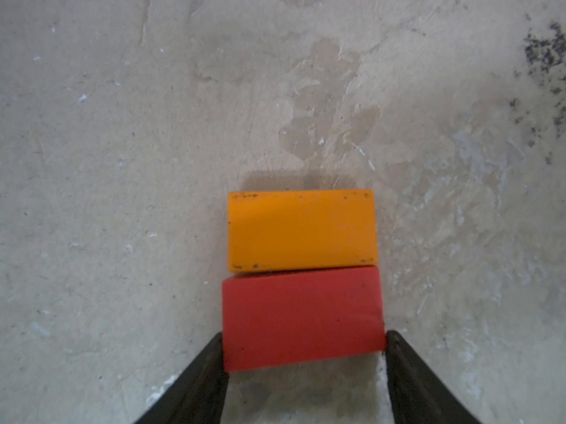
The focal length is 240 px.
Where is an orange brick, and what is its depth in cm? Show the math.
Pixel: (301, 229)
Edge pixels: (227, 233), (376, 225)
Size in the image = sqrt((376 - 227)^2 + (233 - 225)^2) = 149 px
Physical size: about 5.7 cm
Depth = focal length * physical size / size in the image = 240 * 5.7 / 149 = 9.2 cm
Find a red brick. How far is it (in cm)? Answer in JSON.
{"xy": [301, 315], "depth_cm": 8.7}
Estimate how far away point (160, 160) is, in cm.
10.5
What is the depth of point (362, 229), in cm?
9.4
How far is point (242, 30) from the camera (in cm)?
11.5
